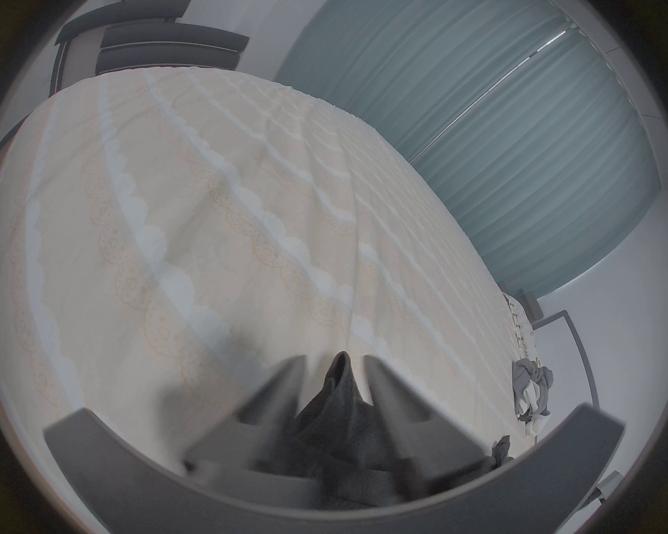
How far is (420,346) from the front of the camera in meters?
0.167

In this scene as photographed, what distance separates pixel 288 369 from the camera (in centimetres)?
8.9

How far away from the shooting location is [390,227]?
257mm

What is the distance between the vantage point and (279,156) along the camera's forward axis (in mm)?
182

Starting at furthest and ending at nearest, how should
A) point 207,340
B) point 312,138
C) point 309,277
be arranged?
1. point 312,138
2. point 309,277
3. point 207,340

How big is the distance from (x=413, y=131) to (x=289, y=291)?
1.549 m

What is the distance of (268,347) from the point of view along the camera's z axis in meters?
0.090

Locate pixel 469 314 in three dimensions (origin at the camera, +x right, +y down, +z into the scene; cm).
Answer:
(28.2, 9.7, 31.2)

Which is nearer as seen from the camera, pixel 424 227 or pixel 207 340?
pixel 207 340

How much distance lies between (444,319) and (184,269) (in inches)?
11.38

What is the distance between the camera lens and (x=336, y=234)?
0.168 metres

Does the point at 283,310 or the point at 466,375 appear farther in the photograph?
the point at 466,375

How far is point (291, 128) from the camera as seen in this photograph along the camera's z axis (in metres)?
0.245

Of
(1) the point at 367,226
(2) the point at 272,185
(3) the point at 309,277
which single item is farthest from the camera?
(1) the point at 367,226

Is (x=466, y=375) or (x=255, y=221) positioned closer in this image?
(x=255, y=221)

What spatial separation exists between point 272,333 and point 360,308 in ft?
0.238

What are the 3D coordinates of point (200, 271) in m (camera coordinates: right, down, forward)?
(-0.073, 0.002, 0.086)

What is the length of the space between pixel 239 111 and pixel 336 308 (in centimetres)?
29.7

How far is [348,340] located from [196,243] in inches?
4.55

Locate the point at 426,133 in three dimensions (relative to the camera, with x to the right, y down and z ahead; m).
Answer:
(0.687, -0.984, 1.048)

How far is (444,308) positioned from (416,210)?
0.267 metres

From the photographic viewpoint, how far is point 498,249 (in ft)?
3.807

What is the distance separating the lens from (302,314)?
0.364 ft
